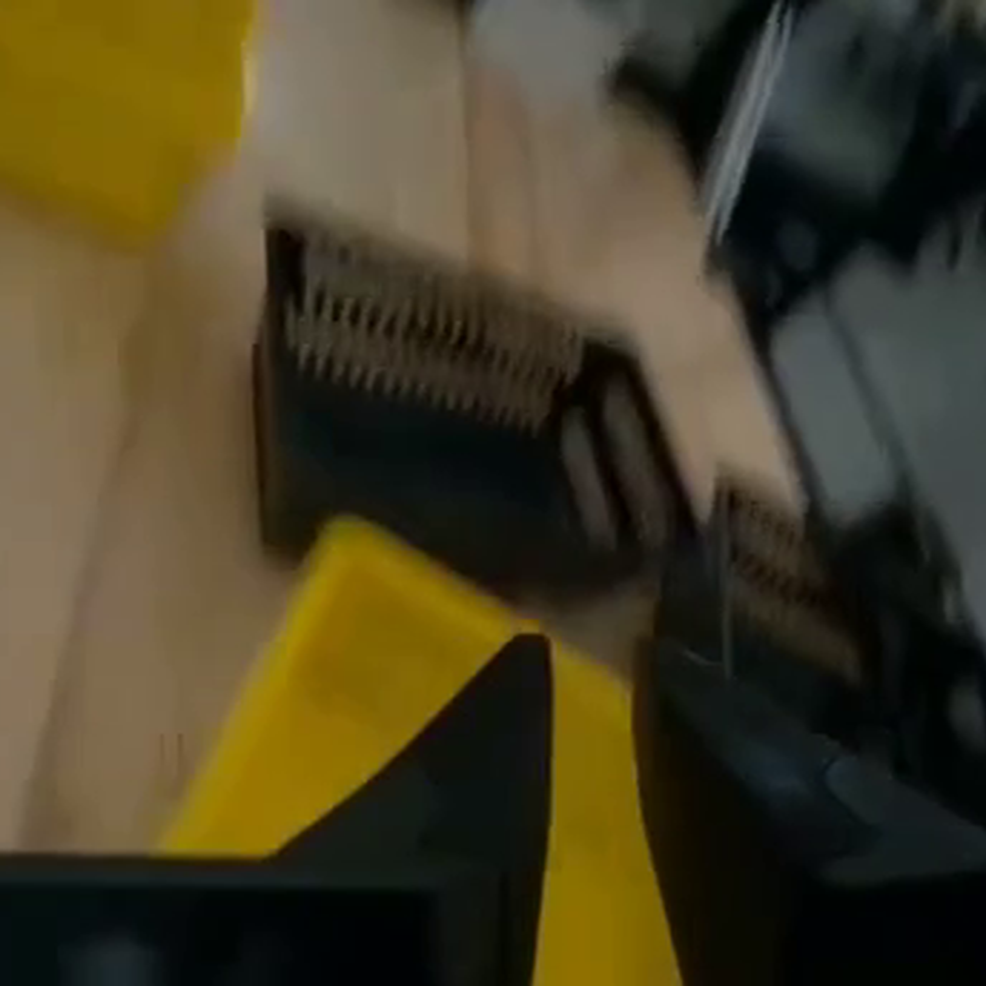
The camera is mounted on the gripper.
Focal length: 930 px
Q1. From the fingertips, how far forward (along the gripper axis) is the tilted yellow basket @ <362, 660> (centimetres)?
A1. 13.0 centimetres

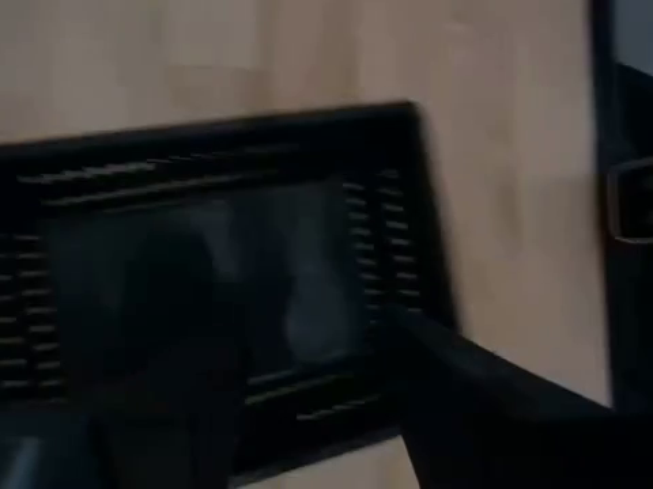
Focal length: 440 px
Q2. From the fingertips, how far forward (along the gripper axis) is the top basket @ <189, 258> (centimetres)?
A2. 9.2 centimetres

